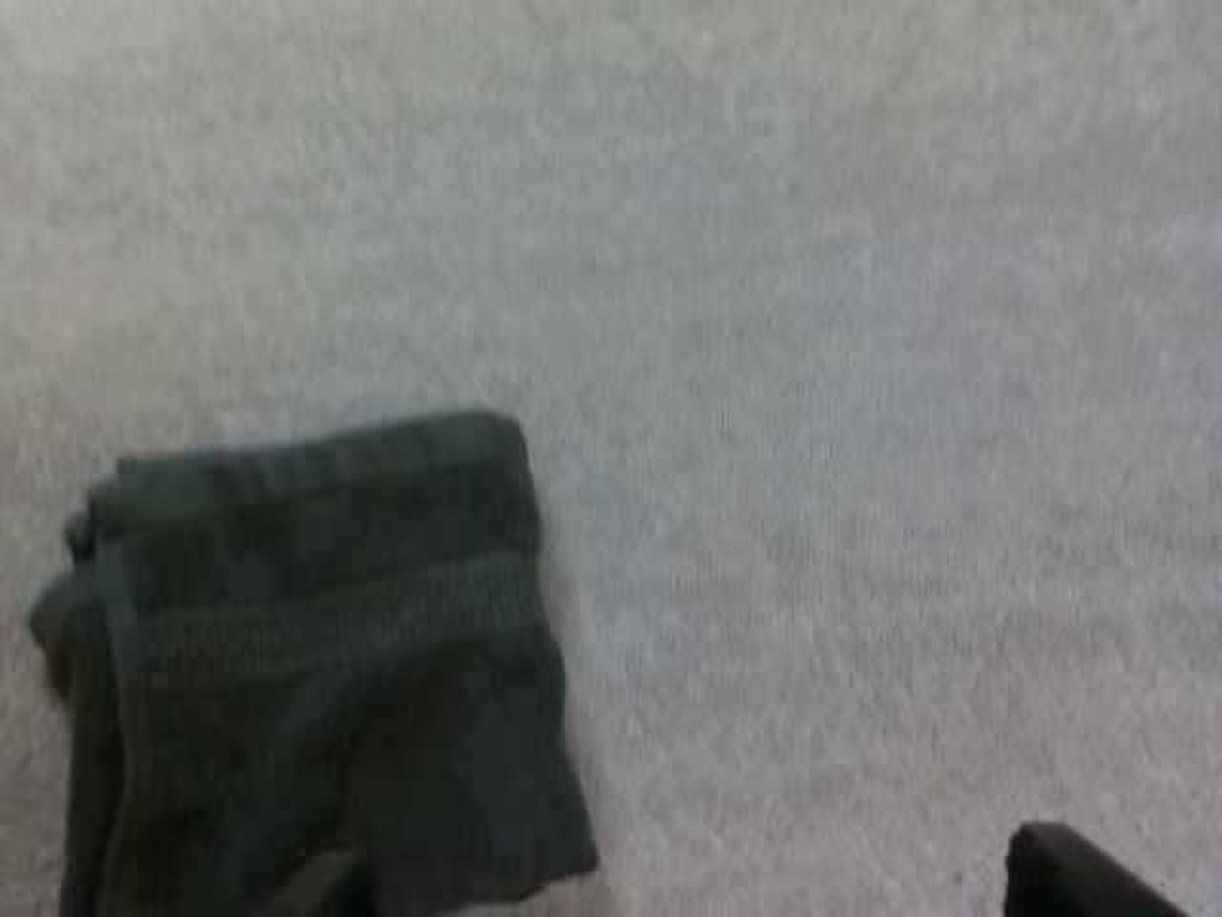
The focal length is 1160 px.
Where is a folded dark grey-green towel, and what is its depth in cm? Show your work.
Location: (327, 648)
Endpoints: (70, 716), (558, 648)
Size in the image = sqrt((558 - 70)^2 + (716 - 648)^2) = 493 px
Real size ≈ 13.5 cm
Distance from the camera = focal length * real size / size in the image = 1160 * 13.5 / 493 = 31.8 cm
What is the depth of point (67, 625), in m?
0.329
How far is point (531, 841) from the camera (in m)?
0.323
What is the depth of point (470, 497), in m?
0.343
